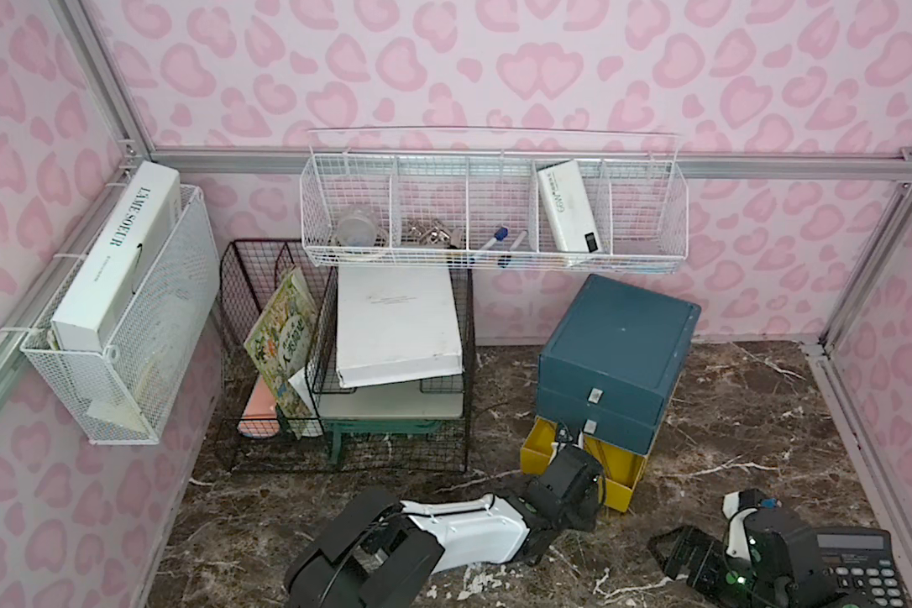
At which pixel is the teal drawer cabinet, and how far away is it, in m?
(623, 348), 0.915 m
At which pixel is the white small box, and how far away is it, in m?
(574, 225), 0.939 m
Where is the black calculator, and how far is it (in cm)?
(867, 558), 91.3 cm
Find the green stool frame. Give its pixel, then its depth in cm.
(336, 428), 97.7 cm
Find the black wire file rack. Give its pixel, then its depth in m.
(336, 367), 0.864 m
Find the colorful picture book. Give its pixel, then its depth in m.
(283, 347), 1.010 m
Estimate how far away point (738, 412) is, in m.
1.125
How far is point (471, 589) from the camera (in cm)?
91.5
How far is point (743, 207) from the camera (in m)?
1.055
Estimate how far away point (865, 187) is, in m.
1.026
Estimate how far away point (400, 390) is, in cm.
88.7
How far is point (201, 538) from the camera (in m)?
0.977
